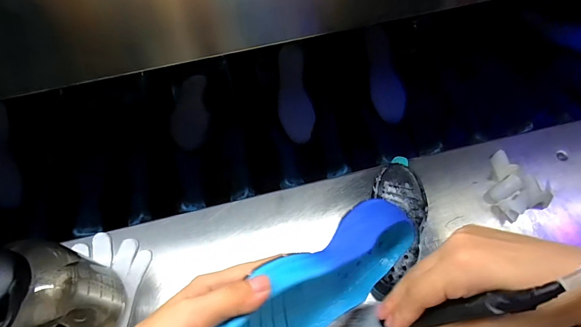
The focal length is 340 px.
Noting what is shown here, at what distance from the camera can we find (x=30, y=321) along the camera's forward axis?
35.8 centimetres

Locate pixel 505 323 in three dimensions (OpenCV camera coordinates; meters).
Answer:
(0.128, 0.095, 0.201)

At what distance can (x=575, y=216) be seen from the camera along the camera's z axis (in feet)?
1.793

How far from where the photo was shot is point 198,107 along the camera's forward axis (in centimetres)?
66.9

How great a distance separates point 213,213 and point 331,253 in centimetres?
33.3

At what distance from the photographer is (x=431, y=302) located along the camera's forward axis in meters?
0.210

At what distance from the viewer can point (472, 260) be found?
198 millimetres

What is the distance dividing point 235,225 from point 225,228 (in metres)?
0.016

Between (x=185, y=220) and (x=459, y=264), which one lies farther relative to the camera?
(x=185, y=220)

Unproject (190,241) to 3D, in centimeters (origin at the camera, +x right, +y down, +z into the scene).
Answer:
(-16.1, 12.6, 54.4)

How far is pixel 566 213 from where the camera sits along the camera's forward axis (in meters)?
0.548

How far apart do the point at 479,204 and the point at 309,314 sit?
413mm

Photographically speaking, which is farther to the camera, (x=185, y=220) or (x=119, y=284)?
(x=185, y=220)

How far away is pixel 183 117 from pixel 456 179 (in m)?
0.513

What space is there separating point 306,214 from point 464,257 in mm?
369

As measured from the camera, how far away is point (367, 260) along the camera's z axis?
32.8cm

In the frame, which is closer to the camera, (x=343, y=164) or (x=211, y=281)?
(x=211, y=281)

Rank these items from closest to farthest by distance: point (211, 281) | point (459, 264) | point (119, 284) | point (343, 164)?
point (459, 264) → point (211, 281) → point (119, 284) → point (343, 164)

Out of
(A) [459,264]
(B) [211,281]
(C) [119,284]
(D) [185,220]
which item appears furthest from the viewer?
(D) [185,220]

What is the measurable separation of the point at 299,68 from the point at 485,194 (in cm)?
42.3

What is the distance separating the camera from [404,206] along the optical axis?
1.781 feet

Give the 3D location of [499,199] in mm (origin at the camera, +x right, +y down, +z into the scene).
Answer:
(342, 59, 554)

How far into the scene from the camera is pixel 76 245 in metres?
0.535
